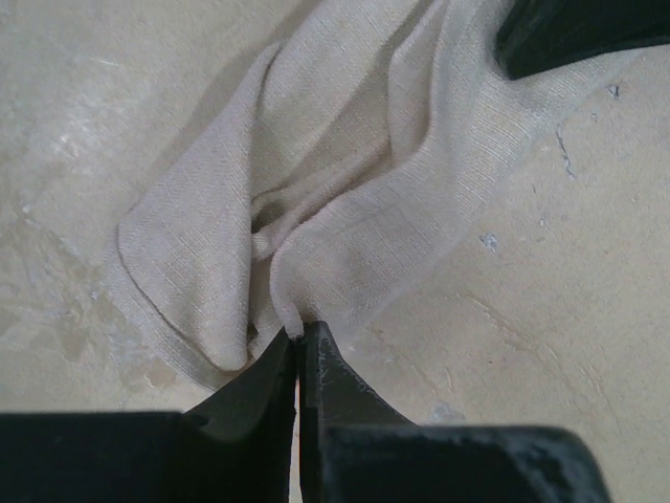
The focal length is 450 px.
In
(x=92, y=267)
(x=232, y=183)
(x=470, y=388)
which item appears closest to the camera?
(x=232, y=183)

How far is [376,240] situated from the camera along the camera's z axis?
14.6 cm

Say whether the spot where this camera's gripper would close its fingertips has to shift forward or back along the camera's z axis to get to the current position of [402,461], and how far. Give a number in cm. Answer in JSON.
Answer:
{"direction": "back", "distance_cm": 11.6}

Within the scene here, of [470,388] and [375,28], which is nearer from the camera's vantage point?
[375,28]

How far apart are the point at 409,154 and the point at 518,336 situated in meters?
0.100

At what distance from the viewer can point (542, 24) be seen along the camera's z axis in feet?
0.415

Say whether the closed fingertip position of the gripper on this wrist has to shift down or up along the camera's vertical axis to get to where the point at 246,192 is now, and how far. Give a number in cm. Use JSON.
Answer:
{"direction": "up", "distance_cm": 4.5}

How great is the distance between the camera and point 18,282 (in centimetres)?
16.9

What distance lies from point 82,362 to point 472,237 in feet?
0.547

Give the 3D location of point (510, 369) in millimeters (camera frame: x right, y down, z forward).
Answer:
(79, 53, 202)

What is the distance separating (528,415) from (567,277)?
0.070 m

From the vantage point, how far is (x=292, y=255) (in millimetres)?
142

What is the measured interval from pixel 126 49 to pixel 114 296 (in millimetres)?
84

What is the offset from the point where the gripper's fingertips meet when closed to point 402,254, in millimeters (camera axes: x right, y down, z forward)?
(31, -26, 1)

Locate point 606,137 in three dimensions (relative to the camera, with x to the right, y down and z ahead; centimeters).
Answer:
(10.4, -4.3, 17.2)

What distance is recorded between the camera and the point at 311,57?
145mm

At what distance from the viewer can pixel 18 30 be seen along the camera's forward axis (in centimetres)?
14.3

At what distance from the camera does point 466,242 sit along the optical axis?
180mm

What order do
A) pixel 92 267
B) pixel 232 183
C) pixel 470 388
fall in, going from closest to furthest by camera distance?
pixel 232 183
pixel 92 267
pixel 470 388

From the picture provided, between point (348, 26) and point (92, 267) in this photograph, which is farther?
point (92, 267)

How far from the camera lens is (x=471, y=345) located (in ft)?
0.644

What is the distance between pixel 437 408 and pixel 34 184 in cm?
18.7

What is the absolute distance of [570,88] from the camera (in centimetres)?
15.4

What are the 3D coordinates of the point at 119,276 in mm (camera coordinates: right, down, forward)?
(-73, 8, 150)

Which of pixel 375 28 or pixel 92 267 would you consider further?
pixel 92 267

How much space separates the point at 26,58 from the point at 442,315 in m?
0.178

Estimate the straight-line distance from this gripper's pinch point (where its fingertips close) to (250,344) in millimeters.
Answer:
22
